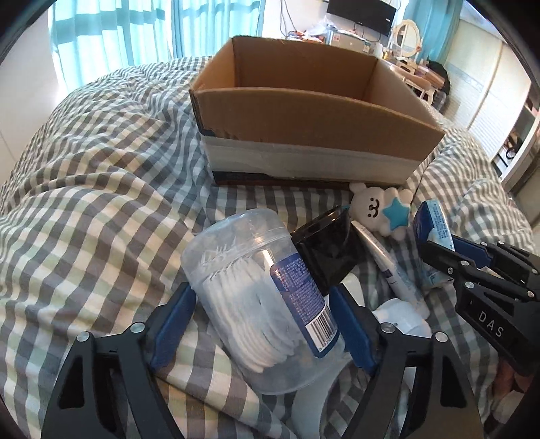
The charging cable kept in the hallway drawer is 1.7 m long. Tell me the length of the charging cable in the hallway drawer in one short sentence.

The charging cable is 1.7 m long.

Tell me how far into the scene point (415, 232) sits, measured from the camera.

15.4cm

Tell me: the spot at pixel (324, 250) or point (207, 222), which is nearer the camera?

The spot at pixel (324, 250)

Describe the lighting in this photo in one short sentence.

The scene is brightly lit, with daylight coming in near the curtains at the back.

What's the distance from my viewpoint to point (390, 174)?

17.6cm

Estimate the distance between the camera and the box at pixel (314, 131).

13.8cm

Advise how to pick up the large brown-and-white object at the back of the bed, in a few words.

Grip its sides and lift it level.

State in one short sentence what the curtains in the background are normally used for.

They are normally used to cover a window for privacy and to block light.

